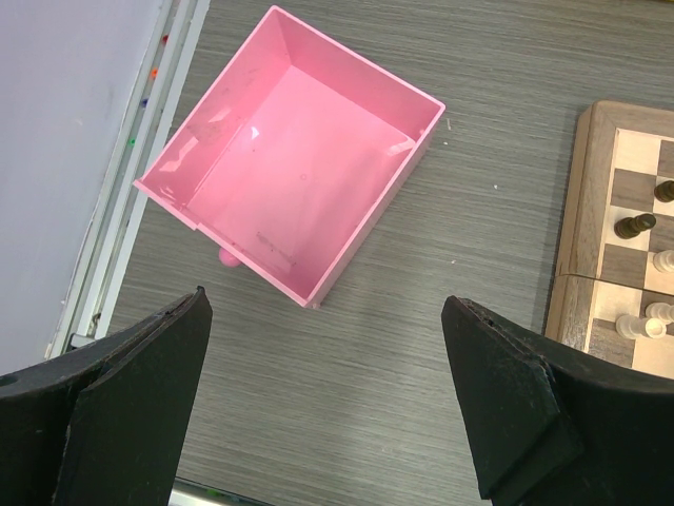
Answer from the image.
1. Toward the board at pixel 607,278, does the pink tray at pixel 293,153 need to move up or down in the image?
Down
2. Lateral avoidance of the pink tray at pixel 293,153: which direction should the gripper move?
Right
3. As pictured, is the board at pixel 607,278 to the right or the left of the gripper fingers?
Right
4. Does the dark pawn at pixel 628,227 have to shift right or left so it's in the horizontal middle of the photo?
Left
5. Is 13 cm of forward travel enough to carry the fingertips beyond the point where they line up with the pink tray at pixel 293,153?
No
